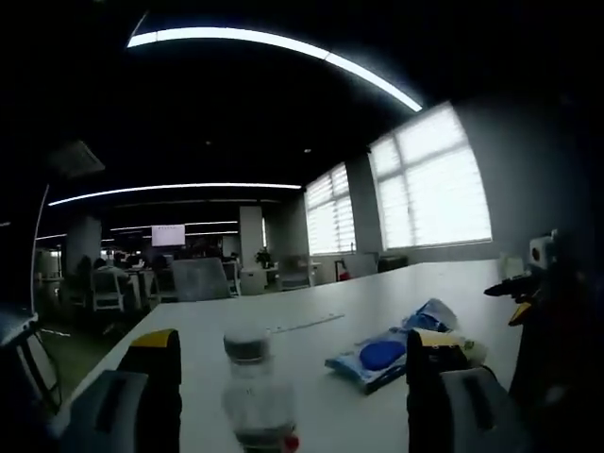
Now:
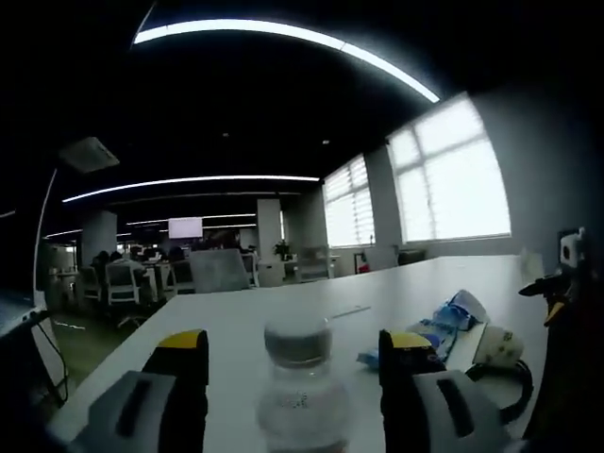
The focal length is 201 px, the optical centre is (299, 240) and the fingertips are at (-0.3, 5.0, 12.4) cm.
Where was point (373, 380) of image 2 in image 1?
[337, 384]
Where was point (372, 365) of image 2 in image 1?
[338, 370]
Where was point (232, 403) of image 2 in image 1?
[207, 402]
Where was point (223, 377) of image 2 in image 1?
[198, 380]
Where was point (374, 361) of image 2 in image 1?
[340, 366]
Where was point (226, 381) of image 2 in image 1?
[204, 383]
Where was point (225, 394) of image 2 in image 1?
[201, 394]
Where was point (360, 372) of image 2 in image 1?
[326, 376]
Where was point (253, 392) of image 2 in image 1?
[220, 389]
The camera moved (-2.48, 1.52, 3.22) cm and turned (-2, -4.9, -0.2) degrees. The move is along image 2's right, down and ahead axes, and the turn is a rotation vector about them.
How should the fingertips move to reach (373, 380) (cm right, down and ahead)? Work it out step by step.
In image 1: (337, 384)
Lens distortion: too large to triangulate
Depth by eye: about 23.5 cm
Right of the camera: about 11.3 cm
Down from the camera: about 21.3 cm
Offset = (right, down, depth) - fingertips = (11.3, 21.3, 23.5) - (-0.3, 5.0, 12.4) = (11.6, 16.3, 11.1) cm
Between the fingers? no
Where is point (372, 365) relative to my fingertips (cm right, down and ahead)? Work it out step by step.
In image 1: (338, 370)
Lens distortion: too large to triangulate
Depth by eye: about 25.4 cm
Right of the camera: about 11.4 cm
Down from the camera: about 19.5 cm
Offset = (right, down, depth) - fingertips = (11.4, 19.5, 25.4) - (-0.3, 5.0, 12.4) = (11.7, 14.5, 13.0) cm
Between the fingers? no
